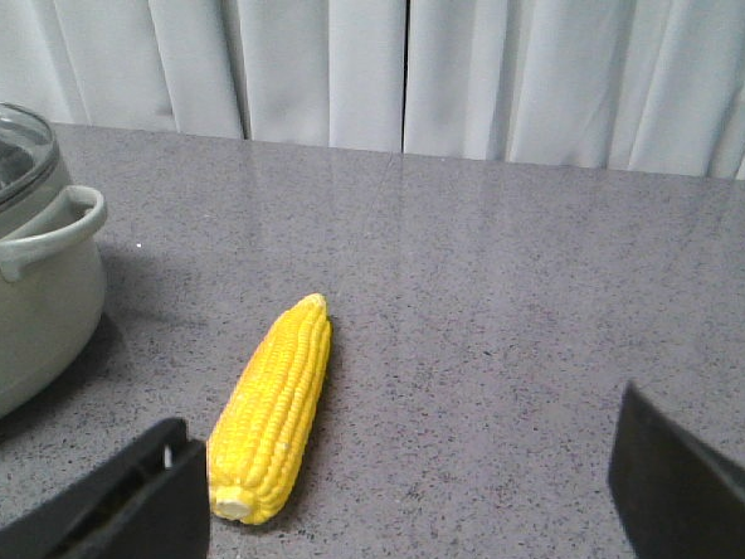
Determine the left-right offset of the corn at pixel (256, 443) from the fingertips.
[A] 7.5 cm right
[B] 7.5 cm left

B

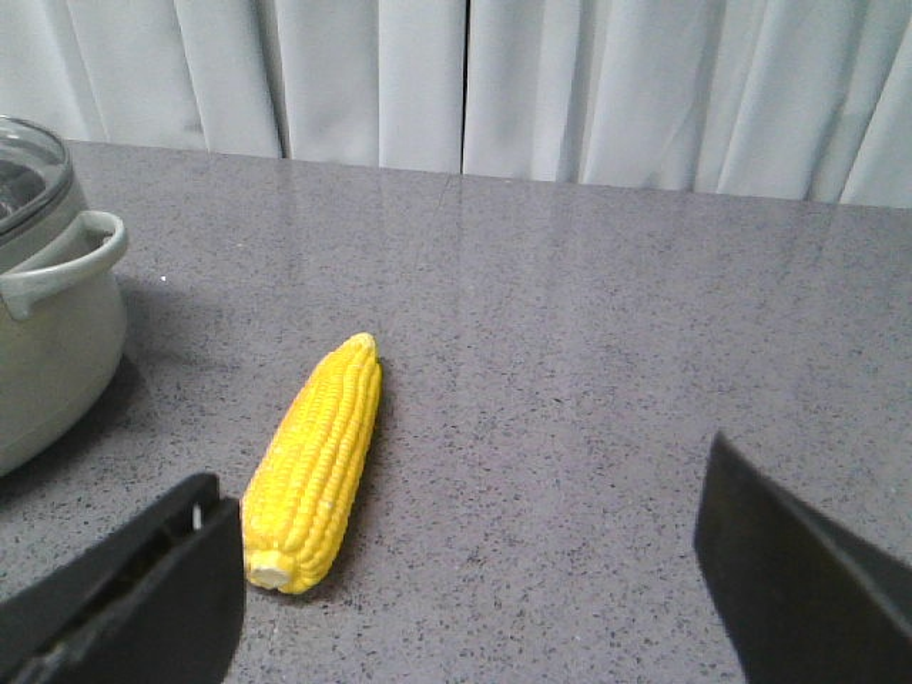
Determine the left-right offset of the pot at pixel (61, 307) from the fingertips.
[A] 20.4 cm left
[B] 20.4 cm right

A

